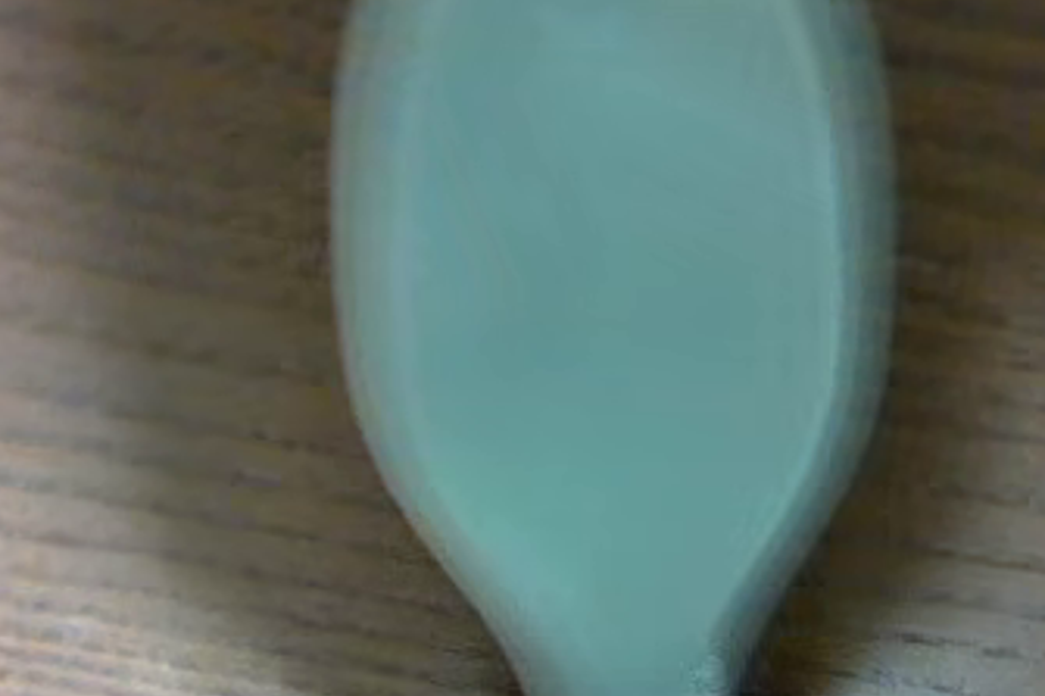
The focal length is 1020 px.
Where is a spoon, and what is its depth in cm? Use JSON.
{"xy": [612, 220], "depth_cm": 6.5}
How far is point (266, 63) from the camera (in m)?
0.07
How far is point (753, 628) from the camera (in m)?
0.09
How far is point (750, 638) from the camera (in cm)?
8.8
